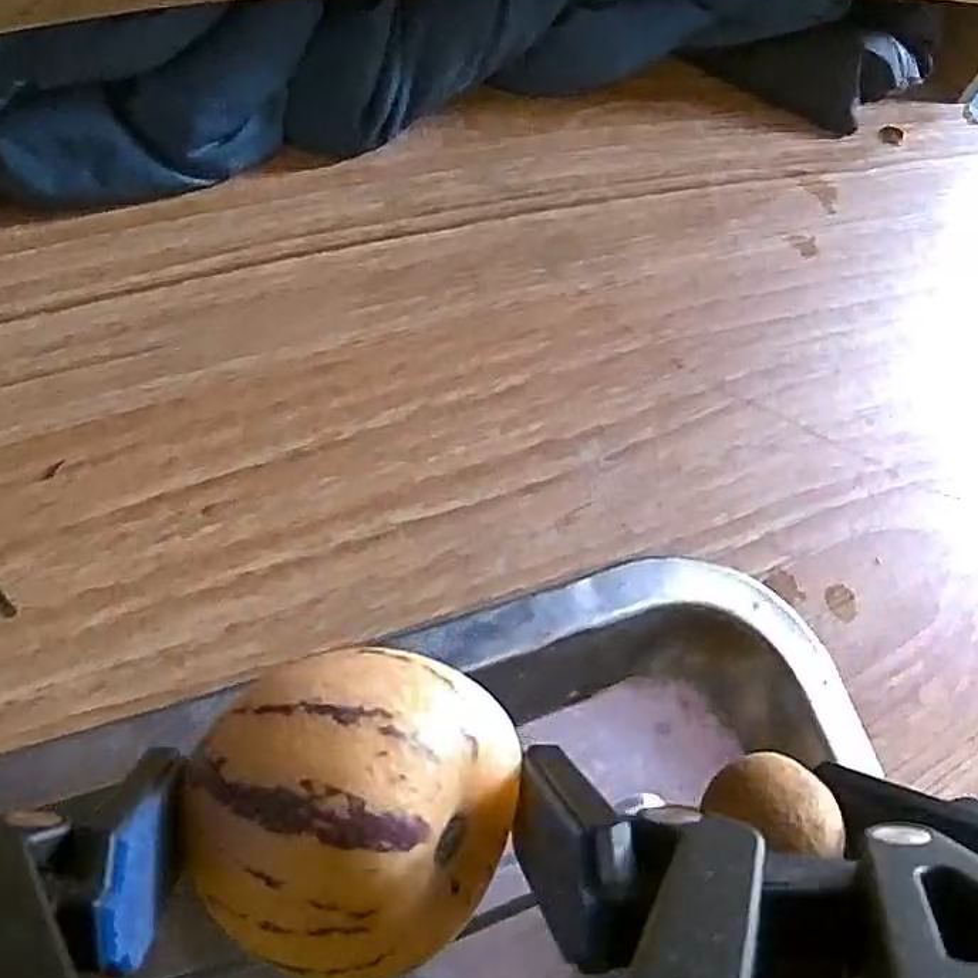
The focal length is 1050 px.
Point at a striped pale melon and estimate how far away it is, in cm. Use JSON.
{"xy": [353, 785], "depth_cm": 12.0}
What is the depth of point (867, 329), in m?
0.270
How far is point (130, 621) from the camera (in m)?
0.189
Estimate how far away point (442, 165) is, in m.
0.261
